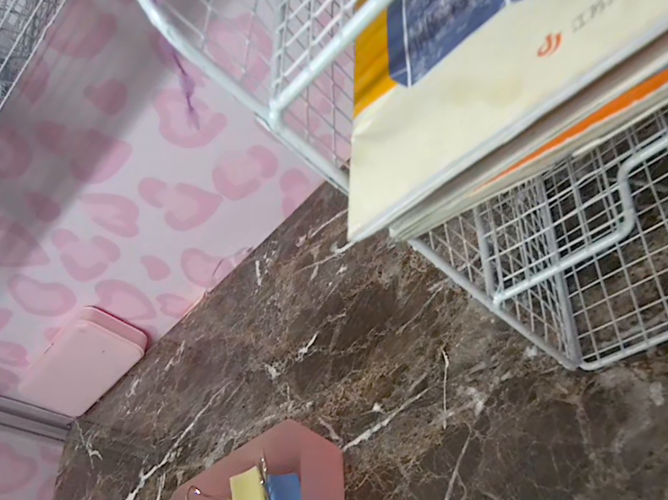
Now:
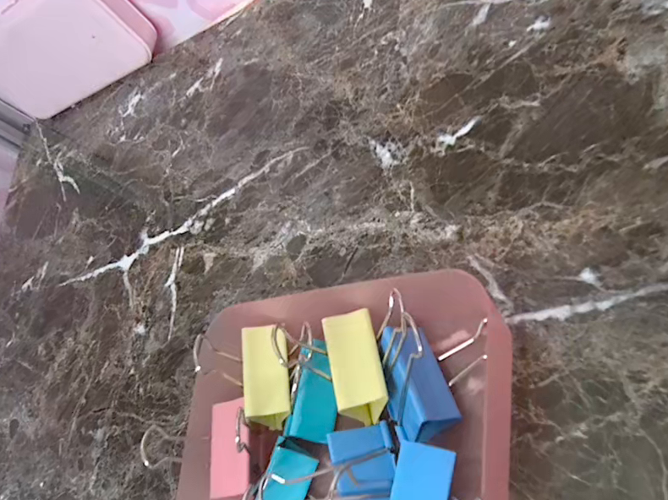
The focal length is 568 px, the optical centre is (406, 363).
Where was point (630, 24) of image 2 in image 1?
[382, 255]
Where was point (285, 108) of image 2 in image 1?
[219, 360]
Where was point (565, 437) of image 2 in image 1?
out of view
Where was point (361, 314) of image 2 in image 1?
[253, 470]
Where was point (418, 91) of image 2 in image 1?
[288, 326]
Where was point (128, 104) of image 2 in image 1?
[131, 388]
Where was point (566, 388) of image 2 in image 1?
[372, 482]
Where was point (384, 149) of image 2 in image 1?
[272, 368]
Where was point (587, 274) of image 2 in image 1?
[376, 406]
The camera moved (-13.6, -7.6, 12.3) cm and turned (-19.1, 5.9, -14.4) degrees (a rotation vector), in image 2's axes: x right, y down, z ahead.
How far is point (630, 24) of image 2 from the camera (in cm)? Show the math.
In image 1: (382, 255)
Lens distortion: small, but non-square pixels can throw off triangulation
Estimated depth ~ 28.5 cm
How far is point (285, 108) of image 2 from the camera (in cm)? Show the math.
In image 1: (219, 360)
Lens distortion: small, but non-square pixels can throw off triangulation
Estimated depth ~ 41.3 cm
